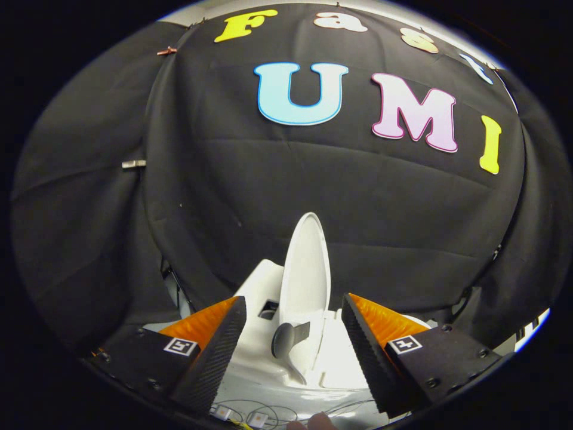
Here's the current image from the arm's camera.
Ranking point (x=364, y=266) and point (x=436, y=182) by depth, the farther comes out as point (x=364, y=266).
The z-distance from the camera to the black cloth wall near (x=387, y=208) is 604 mm.
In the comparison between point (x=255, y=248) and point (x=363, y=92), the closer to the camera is point (x=363, y=92).
